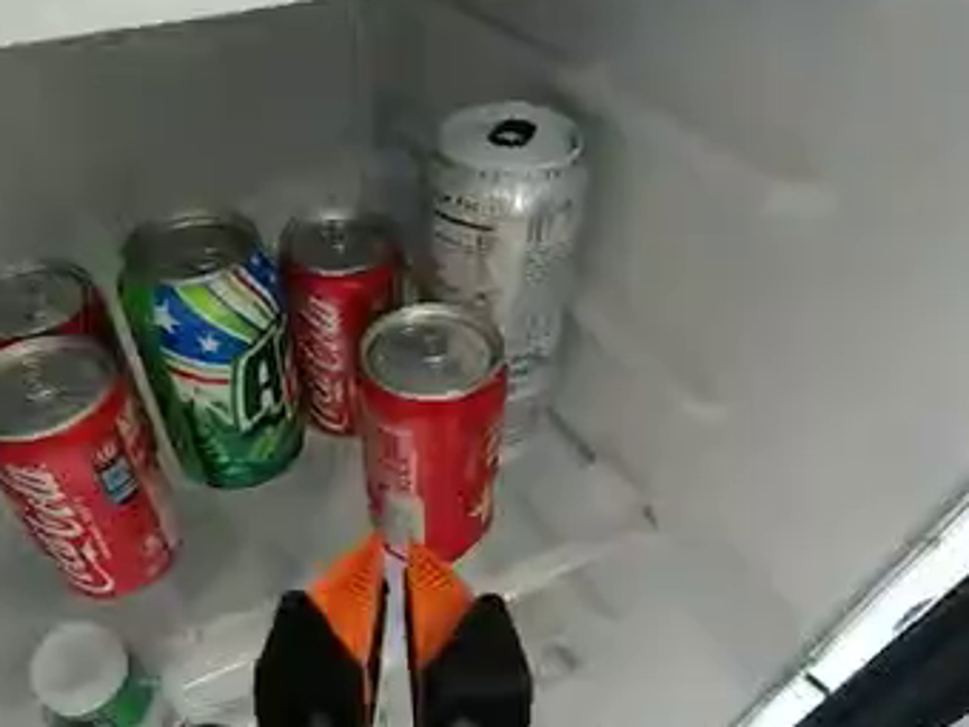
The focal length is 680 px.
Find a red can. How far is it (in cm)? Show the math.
Pixel: (431, 446)
Endpoints: (360, 431), (500, 431)
Size in pixels = 500 - 360 = 140 px
True size ≈ 5.3 cm
Distance from the camera = focal length · true size / size in pixels = 680 · 5.3 / 140 = 25.7 cm
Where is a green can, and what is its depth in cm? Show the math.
Pixel: (220, 369)
Endpoints: (181, 215), (249, 486)
Size in pixels = √((249 - 181)² + (486 - 215)²) = 279 px
True size ≈ 12.1 cm
Distance from the camera = focal length · true size / size in pixels = 680 · 12.1 / 279 = 29.5 cm
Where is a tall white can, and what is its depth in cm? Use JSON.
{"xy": [508, 243], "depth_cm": 25.3}
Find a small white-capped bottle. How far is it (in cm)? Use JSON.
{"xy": [89, 688], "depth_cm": 30.6}
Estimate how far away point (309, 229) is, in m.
0.31
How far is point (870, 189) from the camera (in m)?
0.18
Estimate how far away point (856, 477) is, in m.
0.22
